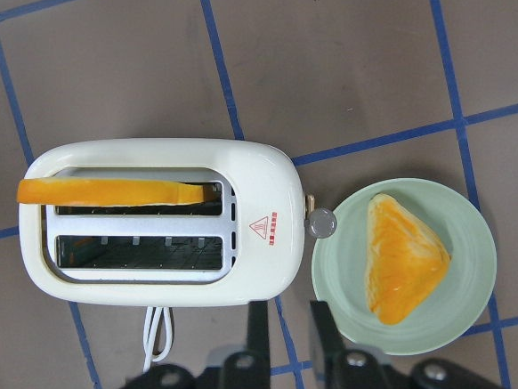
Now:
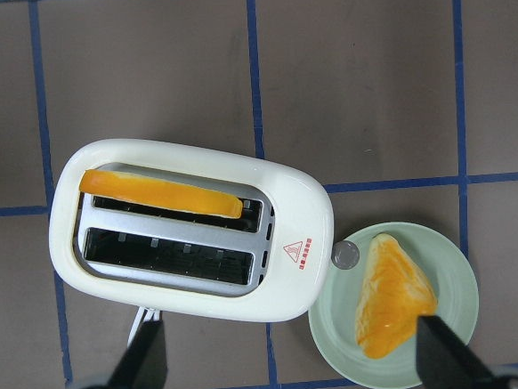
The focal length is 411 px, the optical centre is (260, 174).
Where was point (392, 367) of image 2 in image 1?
[414, 330]
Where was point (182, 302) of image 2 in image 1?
[158, 296]
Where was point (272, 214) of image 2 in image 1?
[233, 193]
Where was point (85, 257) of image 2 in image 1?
[60, 265]
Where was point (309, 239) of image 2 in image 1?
[274, 213]
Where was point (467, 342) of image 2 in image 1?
[491, 293]
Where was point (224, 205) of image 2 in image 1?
[164, 193]
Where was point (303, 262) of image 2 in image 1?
[272, 237]
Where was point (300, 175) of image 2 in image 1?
[256, 148]
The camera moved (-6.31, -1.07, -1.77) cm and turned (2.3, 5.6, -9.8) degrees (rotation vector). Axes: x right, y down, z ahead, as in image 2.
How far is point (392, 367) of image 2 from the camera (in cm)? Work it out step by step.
Match in image 1: (414, 330)
Lens distortion: small
Corrected for the turn = (414, 330) rotated by (-2.3, -5.6, 9.8) degrees = (343, 365)
Disparity in x = 343 - 392 = -49 px
Pixels from centre = 343 - 260 = 83 px
Depth = (focal length · move right - pixels from centre · move ahead) / disparity = (411 · (-6.31) - 83 · (-1.77)) / (-49) = (-2593.41 - (-146.91)) / (-49) = -2446.5 / (-49) = 49.9 cm
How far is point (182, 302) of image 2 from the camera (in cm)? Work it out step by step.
Match in image 1: (158, 296)
Lens distortion: small
Corrected for the turn = (158, 296) rotated by (-2.3, -5.6, 9.8) degrees = (91, 295)
Disparity in x = 91 - 182 = -91 px
Pixels from centre = 91 - 260 = -169 px
Depth = (focal length · move right - pixels from centre · move ahead) / disparity = (411 · (-6.31) - (-169) · (-1.77)) / (-91) = (-2593.41 - 299.13) / (-91) = -2892.54 / (-91) = 31.8 cm
